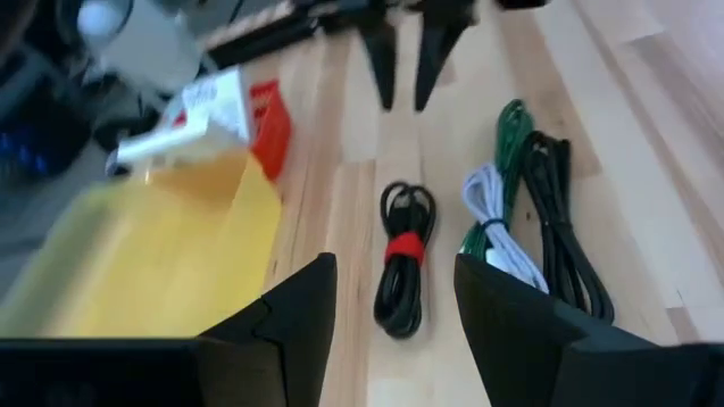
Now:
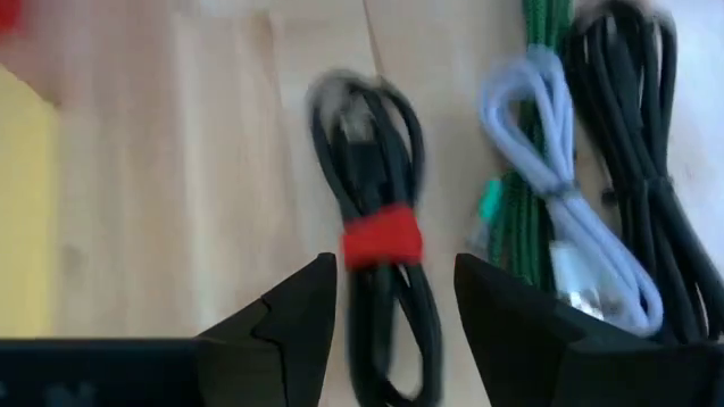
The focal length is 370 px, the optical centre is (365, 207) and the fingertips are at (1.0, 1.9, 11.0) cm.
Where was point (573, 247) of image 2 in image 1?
[493, 249]
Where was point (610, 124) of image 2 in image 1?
[534, 194]
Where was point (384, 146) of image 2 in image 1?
[410, 208]
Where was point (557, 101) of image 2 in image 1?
[491, 182]
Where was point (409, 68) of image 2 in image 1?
[438, 181]
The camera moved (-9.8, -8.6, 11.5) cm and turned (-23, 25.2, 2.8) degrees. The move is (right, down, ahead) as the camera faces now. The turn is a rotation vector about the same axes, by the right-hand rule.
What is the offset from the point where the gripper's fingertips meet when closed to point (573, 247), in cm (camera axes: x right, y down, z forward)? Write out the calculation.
Same point in image 1: (493, 249)
Lens distortion: small
Corrected for the turn = (493, 249) rotated by (23, -25.2, -2.8) degrees = (323, 94)
Parallax in x = 323 - 573 = -250 px
Pixels from centre = 323 - 365 = -42 px
Depth = (focal length × move right - pixels from centre × move ahead) / parallax = (370 × (-9.8) - (-42) × 11.5) / (-250) = (-3626 - (-483)) / (-250) = -3143 / (-250) = 12.6 cm
Right of the camera = (x - centre x) × depth / focal length = (573 - 365) × 12.6 / 370 = 7.1 cm
Down from the camera = (y - centre y) × depth / focal length = (247 - 207) × 12.6 / 370 = 1.4 cm
From the fingertips = (right, down, depth) - fingertips = (7.1, 1.4, 12.6) - (1.0, 1.9, 11.0) = (6.1, -0.5, 1.6) cm
Would the fingertips close on that exact spot? no
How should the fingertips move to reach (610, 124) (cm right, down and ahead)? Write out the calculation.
Same point in image 1: (534, 194)
Lens distortion: small
Corrected for the turn = (534, 194) rotated by (23, -25.2, -2.8) degrees = (362, 37)
Parallax in x = 362 - 610 = -248 px
Pixels from centre = 362 - 365 = -3 px
Depth = (focal length × move right - pixels from centre × move ahead) / parallax = (370 × (-9.8) - (-3) × 11.5) / (-248) = (-3626 - (-34.5)) / (-248) = -3591.5 / (-248) = 14.5 cm
Right of the camera ≈ 9.8 cm
Down from the camera ≈ -3.3 cm
From the fingertips = (right, down, depth) - fingertips = (9.8, -3.3, 14.5) - (1.0, 1.9, 11.0) = (8.8, -5.2, 3.5) cm
Would the fingertips close on that exact spot? no
